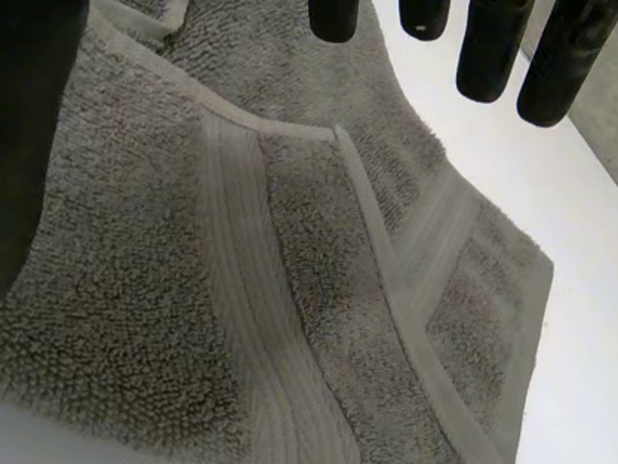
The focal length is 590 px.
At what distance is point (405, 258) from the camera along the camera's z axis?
0.290 meters

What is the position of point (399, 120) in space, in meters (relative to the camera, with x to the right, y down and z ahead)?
(0.052, -0.064, 0.340)

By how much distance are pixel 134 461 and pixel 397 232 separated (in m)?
0.172

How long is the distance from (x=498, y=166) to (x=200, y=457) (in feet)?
1.193

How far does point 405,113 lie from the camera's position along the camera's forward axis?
1.137ft

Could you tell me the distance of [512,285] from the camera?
0.343 meters

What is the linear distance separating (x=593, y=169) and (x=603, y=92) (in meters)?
0.080

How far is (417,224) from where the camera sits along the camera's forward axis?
0.311 meters

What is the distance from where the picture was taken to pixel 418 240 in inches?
11.99

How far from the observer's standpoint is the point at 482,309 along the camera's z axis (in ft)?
1.026

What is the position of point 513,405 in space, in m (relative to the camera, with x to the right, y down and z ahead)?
(0.103, 0.087, 0.291)

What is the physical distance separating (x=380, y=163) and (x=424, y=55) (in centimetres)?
22.8

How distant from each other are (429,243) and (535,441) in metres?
0.115

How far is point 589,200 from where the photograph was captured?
1.748 feet

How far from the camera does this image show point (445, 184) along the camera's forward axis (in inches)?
13.64

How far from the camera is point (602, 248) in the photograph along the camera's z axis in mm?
494

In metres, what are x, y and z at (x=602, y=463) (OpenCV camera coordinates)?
(0.164, 0.130, 0.321)

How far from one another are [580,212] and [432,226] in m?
0.255
